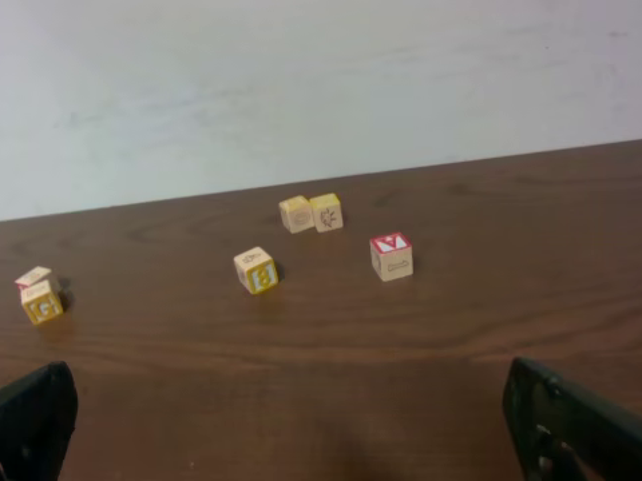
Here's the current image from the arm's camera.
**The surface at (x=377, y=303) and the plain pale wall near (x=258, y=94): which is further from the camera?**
the plain pale wall near (x=258, y=94)

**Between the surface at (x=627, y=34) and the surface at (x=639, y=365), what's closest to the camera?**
the surface at (x=639, y=365)

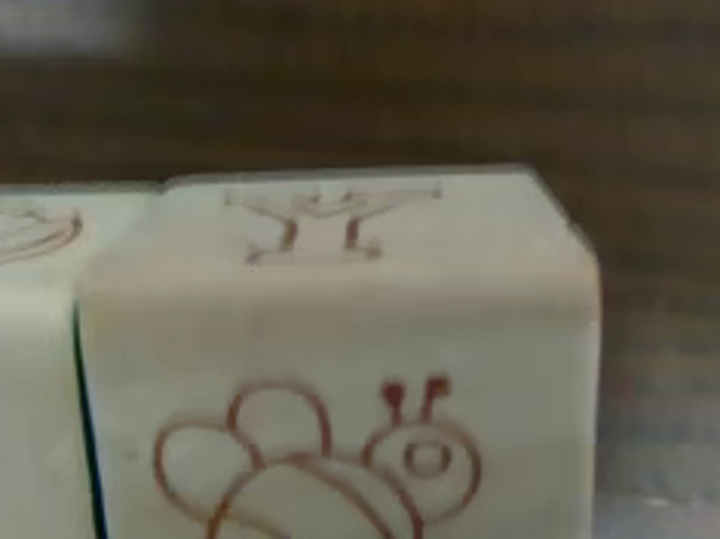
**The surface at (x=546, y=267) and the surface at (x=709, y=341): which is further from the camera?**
the surface at (x=709, y=341)

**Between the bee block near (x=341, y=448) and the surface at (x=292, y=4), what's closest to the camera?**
the bee block near (x=341, y=448)

